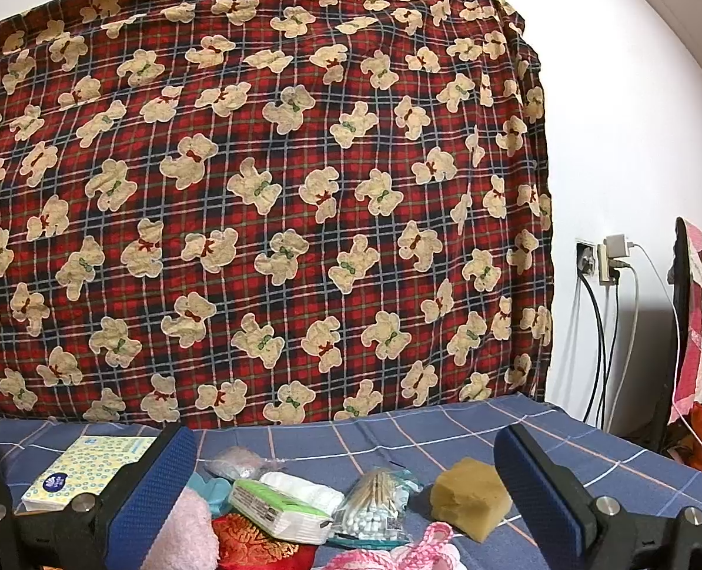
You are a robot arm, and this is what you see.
3D distance between the surface at x=513, y=539 and the surface at x=200, y=29 = 74.8 centimetres
3D distance between the surface at x=59, y=419 and the surface at x=534, y=467 = 58.3 centimetres
3D distance between the surface at x=286, y=291 and the surface at x=284, y=345 = 7.6 centimetres
foreground pick, the surface at x=59, y=419 vs the surface at x=513, y=539 = the surface at x=513, y=539
camera depth of the surface at x=284, y=345 = 49.1 centimetres
the surface at x=547, y=531-the surface at x=200, y=29 closer to camera = the surface at x=547, y=531
